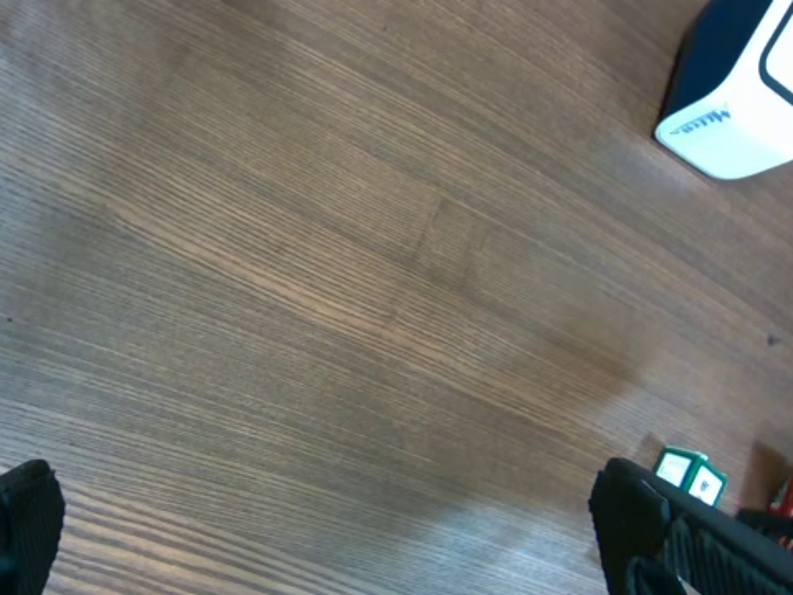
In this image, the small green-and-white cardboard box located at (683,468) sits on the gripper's right.
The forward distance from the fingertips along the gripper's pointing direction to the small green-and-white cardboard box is twenty centimetres.
